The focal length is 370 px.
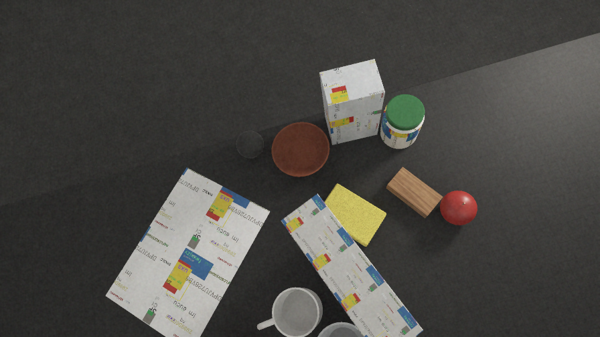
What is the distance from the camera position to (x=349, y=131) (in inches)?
28.63

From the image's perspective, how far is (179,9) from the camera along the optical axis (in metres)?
1.78

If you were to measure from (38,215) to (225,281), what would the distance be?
448 mm

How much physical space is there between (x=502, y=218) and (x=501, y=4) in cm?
127.1

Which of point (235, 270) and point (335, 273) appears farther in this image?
point (235, 270)

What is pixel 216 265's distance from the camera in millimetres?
728

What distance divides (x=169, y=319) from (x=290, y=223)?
412 millimetres

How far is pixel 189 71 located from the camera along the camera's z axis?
165.7cm

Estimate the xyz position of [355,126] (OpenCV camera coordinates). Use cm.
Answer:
(10.6, -8.1, 70.9)

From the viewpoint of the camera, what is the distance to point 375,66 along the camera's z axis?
0.62 meters

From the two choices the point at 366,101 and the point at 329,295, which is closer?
the point at 366,101

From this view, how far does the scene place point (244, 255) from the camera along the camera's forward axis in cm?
72.8

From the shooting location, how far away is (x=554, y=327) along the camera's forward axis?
0.63 metres

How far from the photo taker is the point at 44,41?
1.82 metres

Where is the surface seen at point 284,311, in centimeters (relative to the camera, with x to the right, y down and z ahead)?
(-2.9, 26.2, 68.3)

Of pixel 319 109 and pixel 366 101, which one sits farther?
pixel 319 109

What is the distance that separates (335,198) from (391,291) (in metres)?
0.31
